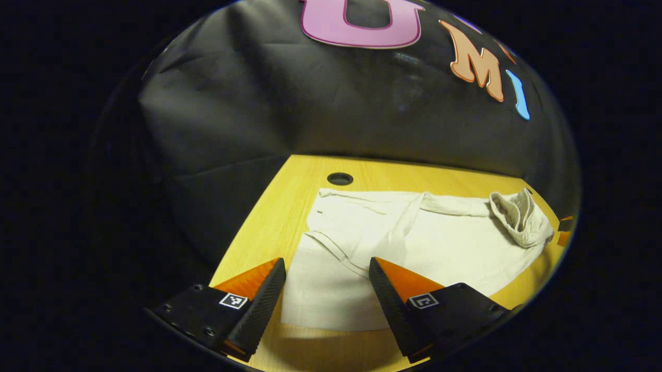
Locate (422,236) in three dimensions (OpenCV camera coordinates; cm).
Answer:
(12.3, 7.6, 19.1)

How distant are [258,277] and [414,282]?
11.2 centimetres

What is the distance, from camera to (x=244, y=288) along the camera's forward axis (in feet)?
0.260

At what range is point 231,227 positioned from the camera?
477mm

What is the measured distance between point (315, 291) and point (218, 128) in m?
0.443

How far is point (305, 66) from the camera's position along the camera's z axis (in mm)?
270

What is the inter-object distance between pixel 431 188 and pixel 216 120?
547 mm

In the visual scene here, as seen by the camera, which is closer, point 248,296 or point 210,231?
point 248,296

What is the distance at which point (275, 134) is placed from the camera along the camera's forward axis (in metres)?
0.392

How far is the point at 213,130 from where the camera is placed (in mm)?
330

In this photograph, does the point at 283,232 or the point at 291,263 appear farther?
the point at 283,232

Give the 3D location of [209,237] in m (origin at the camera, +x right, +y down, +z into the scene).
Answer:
(-0.420, 0.201, 0.442)

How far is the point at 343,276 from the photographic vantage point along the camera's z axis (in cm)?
14.1

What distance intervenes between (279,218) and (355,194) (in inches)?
5.26

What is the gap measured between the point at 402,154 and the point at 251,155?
420 millimetres

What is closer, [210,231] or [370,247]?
[370,247]

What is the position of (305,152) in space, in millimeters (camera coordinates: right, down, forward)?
(-68, -103, 441)

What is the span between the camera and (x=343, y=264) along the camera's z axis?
6.09 inches

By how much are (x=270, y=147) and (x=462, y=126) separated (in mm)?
562

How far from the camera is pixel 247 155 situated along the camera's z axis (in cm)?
41.2

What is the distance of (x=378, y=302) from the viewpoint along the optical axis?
0.111 m

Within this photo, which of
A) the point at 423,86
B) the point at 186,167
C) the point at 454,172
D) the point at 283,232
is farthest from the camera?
the point at 454,172

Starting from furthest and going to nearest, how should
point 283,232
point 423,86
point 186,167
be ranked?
1. point 186,167
2. point 423,86
3. point 283,232
